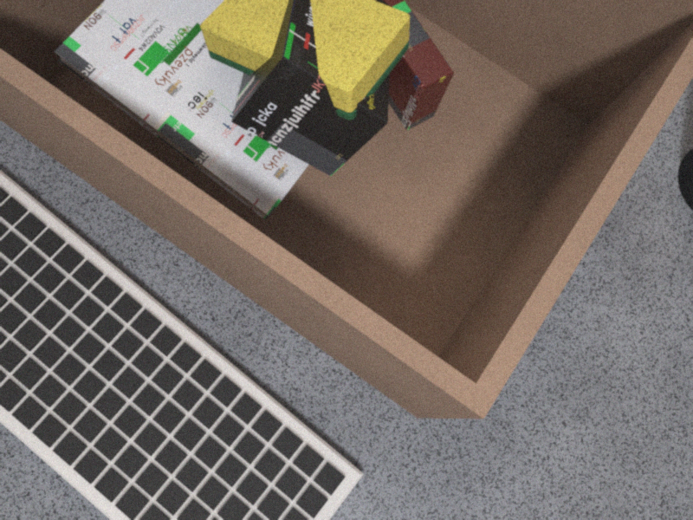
How far does the camera sit from the sponge located at 340,37?

38.9 centimeters

Estimate the camera's range to the spot at 48,254.

46.2 centimeters

If I'm looking through this camera, how far away is the spot at 565,70?

50.4 centimeters

Given 100 centimeters, is the spot at 80,427 nearer the camera than that? (yes/no)

yes

Can you tell how far the spot at 105,305 is from the camera?

46.0 centimeters

how far away is the spot at 95,408 from the camera in this shot

44.0 centimeters

what's the real distance the spot at 95,408 to the spot at 48,254

11.8 centimeters

Quick one: depth of the spot at 660,42?

42.8 centimeters

